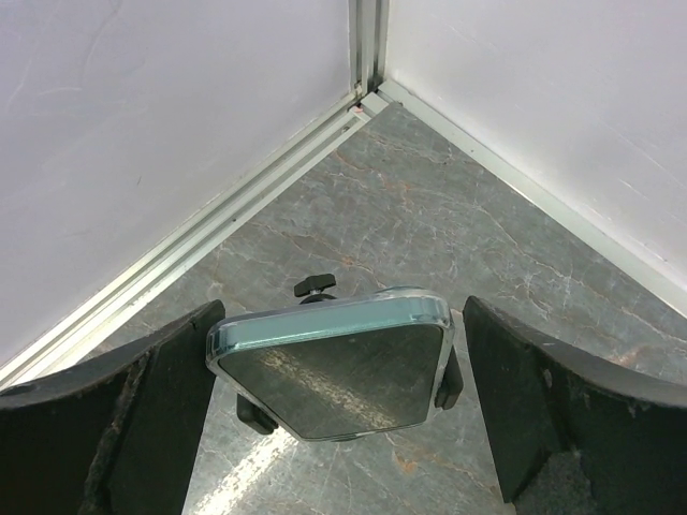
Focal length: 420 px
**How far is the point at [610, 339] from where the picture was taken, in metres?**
0.367 m

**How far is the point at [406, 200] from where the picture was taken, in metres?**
0.426 m

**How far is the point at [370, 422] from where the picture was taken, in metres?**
0.194 m

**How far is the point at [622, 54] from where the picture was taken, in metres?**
0.300 m

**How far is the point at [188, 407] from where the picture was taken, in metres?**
0.115 m

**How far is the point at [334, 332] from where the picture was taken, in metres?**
0.115 m

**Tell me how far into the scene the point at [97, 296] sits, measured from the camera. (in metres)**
0.421 m

